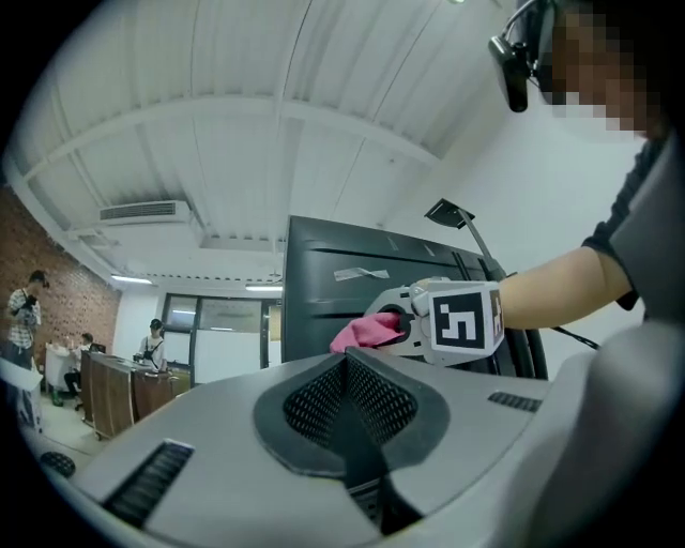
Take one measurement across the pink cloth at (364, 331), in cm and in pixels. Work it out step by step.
Real span ≈ 8.9 cm
Endpoints: (335, 338), (397, 325)
Span in the image = √((397 − 335)² + (338 − 325)²) = 63 px
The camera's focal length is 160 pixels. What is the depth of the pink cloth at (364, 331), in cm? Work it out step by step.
Distance from the camera = focal length × real span / span in the image = 160 × 8.9 / 63 = 22.6 cm
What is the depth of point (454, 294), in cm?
13.7
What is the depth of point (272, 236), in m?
2.031
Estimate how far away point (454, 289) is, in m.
0.137
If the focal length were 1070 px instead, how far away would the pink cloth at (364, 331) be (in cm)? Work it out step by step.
Distance from the camera = focal length × real span / span in the image = 1070 × 8.9 / 63 = 151.2 cm
